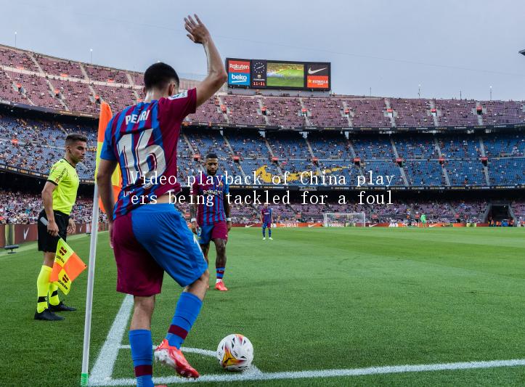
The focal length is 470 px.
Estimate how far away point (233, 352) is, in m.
3.793
